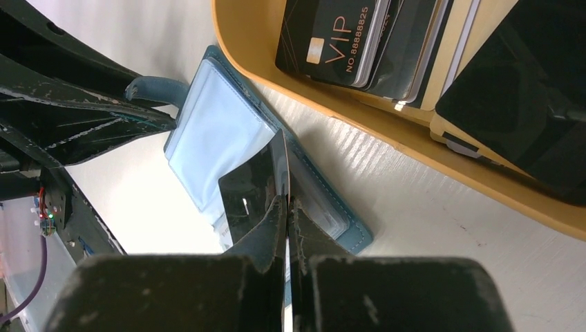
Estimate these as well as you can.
Looking through the camera, pixel column 434, row 218 is about 13.5 centimetres away.
In this image, the depth of pixel column 408, row 162 is roughly 13.8 centimetres.
The estimated depth of pixel column 39, row 164 from the camera is 19.4 centimetres.
Given pixel column 398, row 112 and pixel column 335, row 226, the farther one from the lens is pixel column 335, row 226.
Out of pixel column 417, row 41 and pixel column 493, row 183, closest to the camera is pixel column 493, row 183.
Straight-line distance, pixel column 39, row 164 to pixel column 398, row 112: 22.2 centimetres.
